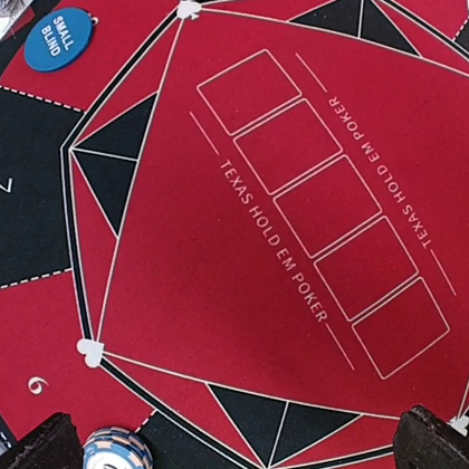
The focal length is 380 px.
Aligning with the blue button. Lateral correction? Vertical correction? Use a full sentence.
In the plane perpendicular to the gripper's axis, the tool must move to align with the blue button by 10.9 cm to the left and 11.9 cm up.
